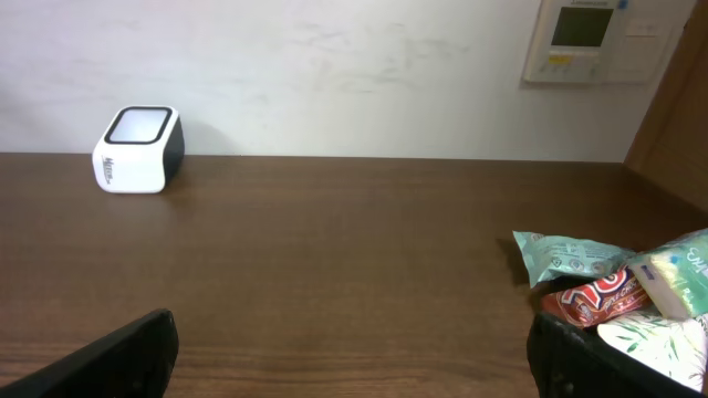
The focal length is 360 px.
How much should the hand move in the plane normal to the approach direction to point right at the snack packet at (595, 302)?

right 0.199 metres / down 0.127 metres

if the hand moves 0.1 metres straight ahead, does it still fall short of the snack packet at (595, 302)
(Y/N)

Y

